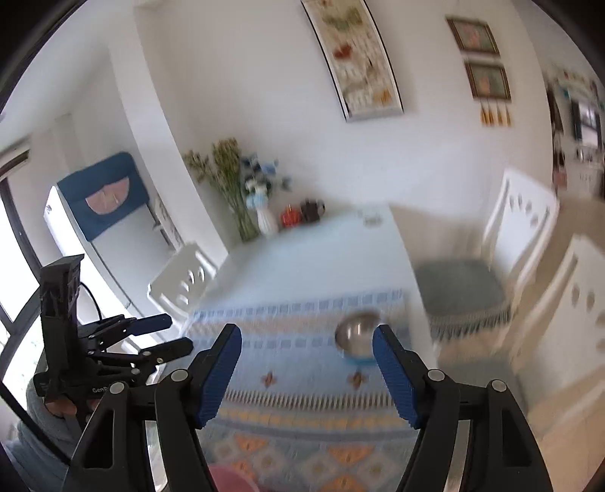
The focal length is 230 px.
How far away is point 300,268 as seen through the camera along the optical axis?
80.1 cm

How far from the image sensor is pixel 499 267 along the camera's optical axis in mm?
778

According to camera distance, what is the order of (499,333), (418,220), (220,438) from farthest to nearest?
1. (418,220)
2. (499,333)
3. (220,438)

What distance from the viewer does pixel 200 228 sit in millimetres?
1032

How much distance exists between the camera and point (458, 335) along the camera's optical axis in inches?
29.42

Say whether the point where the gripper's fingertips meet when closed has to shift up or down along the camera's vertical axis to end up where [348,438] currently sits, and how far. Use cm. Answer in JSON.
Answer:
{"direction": "down", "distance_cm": 26.6}

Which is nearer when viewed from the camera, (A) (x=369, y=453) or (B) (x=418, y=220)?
(A) (x=369, y=453)

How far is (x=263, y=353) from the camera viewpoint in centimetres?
54.5

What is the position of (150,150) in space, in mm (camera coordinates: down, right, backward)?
(-539, -719, -808)

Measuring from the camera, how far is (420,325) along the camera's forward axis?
0.47 metres

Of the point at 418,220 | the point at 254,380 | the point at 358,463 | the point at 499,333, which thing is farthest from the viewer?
the point at 418,220

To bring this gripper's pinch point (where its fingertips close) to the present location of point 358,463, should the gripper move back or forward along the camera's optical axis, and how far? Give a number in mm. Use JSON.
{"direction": "forward", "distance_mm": 149}

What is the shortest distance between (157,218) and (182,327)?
0.82 m

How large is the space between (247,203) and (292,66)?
2.140ft

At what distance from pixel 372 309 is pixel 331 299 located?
0.404 ft

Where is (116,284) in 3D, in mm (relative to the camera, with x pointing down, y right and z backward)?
(96, -1000, -936)

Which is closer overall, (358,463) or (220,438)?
(358,463)

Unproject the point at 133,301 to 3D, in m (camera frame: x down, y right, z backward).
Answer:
(0.196, -0.949, -1.021)

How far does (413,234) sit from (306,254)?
0.60m

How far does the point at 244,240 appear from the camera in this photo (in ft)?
3.77

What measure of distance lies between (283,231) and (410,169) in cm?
66.8

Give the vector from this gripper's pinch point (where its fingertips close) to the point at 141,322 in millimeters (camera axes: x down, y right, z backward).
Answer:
(28, -188, -85)

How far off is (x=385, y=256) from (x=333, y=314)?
0.27m

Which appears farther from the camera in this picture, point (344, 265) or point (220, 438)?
point (344, 265)

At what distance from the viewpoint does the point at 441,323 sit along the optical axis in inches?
29.82

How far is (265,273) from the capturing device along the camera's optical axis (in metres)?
0.84

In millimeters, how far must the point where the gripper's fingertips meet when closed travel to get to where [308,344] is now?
428
